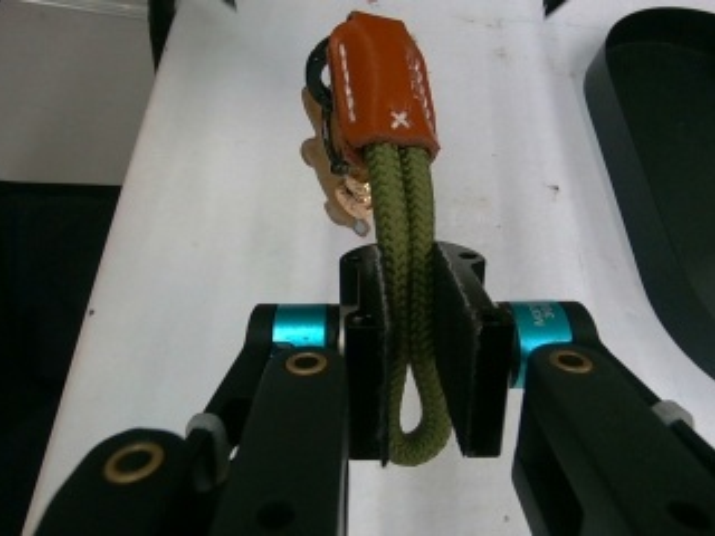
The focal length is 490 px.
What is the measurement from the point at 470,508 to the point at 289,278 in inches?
5.46

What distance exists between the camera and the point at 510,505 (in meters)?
0.214

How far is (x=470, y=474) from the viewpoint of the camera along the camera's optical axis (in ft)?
0.717

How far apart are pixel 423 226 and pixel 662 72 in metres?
0.389

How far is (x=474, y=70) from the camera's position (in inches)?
13.92

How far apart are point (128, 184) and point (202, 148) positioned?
4.7 centimetres

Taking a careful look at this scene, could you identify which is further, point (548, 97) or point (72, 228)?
point (72, 228)

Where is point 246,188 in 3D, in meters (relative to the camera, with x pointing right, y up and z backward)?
(-0.064, 0.046, -0.282)

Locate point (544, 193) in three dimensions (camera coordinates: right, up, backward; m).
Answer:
(0.117, 0.047, -0.303)

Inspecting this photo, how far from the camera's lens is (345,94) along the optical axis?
0.288 ft

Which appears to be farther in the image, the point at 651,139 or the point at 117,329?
the point at 651,139

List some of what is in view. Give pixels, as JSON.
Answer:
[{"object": "doubled green cord", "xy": [410, 269]}]

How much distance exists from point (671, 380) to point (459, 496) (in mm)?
131

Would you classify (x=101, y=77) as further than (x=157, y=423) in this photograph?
Yes

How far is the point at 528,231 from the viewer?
288mm

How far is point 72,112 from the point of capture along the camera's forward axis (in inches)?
45.05

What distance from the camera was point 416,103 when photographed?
0.086 meters

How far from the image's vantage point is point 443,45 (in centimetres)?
36.3
